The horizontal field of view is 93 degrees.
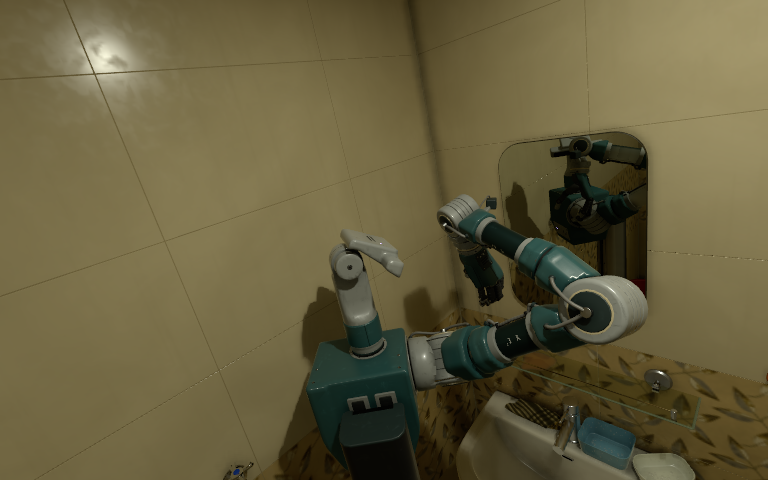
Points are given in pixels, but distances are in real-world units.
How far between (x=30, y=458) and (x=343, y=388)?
0.510m

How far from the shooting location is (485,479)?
46.48 inches

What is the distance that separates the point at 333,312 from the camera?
987 millimetres

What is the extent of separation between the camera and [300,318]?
3.007 ft

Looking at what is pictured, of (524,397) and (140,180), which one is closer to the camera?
(140,180)

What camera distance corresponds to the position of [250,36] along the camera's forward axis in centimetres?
77.7

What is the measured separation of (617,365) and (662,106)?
70.4 centimetres

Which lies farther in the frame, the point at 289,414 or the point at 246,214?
the point at 289,414

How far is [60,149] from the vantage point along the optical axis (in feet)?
1.914

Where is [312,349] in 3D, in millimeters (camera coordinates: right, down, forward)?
(-187, 286, 949)

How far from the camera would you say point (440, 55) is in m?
1.081

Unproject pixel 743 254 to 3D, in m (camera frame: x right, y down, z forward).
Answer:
(0.755, 0.030, 0.762)

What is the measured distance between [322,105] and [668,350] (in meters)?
1.083

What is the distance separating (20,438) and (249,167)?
0.595 meters

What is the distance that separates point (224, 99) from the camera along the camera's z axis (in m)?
0.750

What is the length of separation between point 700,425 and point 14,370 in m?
1.477

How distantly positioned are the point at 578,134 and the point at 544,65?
0.190m

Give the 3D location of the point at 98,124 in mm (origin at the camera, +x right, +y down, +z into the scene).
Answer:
(-482, -195, 614)

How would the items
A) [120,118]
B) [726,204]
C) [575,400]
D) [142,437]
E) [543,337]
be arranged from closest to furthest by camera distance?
1. [543,337]
2. [120,118]
3. [142,437]
4. [726,204]
5. [575,400]

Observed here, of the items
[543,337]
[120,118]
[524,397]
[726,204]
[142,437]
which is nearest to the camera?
[543,337]

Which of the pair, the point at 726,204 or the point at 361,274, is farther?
the point at 726,204

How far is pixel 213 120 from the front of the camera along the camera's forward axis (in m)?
0.739

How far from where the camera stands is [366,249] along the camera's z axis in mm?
662
